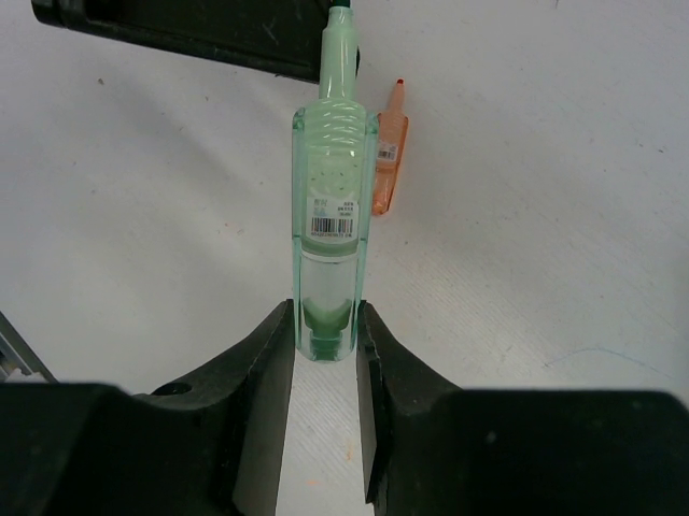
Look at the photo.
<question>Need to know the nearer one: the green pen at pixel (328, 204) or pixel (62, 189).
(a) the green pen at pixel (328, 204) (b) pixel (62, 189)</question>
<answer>(a)</answer>
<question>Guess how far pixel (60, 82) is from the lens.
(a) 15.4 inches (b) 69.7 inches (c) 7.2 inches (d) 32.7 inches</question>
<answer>(a)</answer>
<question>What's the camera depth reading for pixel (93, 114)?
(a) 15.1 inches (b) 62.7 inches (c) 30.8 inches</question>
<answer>(a)</answer>
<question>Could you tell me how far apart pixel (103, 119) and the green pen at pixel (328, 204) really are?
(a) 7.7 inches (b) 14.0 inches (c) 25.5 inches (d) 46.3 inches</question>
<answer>(b)</answer>
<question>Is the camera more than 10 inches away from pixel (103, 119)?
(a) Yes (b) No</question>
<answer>(a)</answer>
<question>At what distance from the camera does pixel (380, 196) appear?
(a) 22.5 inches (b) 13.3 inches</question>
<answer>(b)</answer>
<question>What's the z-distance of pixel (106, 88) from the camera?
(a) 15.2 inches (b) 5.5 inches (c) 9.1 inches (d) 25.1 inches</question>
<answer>(a)</answer>
